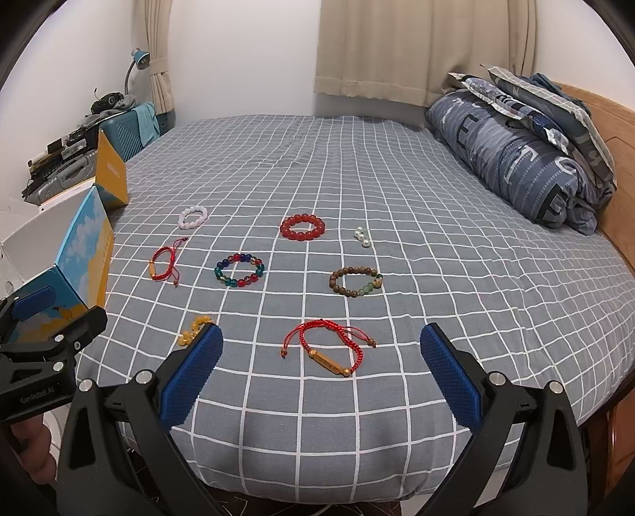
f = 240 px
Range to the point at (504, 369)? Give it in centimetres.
20.2cm.
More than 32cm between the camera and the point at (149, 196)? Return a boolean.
True
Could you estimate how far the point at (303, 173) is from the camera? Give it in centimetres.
63.2cm.
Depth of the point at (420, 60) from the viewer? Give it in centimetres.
76.3cm.
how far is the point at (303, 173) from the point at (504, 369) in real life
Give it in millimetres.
618mm.
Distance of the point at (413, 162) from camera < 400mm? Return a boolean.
False
